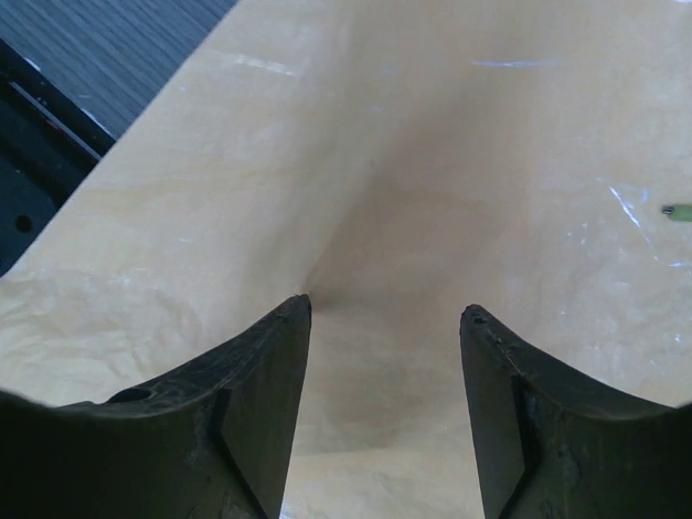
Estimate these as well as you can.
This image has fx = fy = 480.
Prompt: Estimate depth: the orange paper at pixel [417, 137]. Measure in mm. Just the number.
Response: 150

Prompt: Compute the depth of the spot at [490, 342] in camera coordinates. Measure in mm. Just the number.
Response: 105

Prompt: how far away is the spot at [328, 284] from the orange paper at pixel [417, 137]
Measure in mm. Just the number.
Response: 59

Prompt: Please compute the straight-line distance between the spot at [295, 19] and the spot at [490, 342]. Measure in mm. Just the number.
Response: 123

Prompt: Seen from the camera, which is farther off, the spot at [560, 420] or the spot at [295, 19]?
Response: spot at [295, 19]

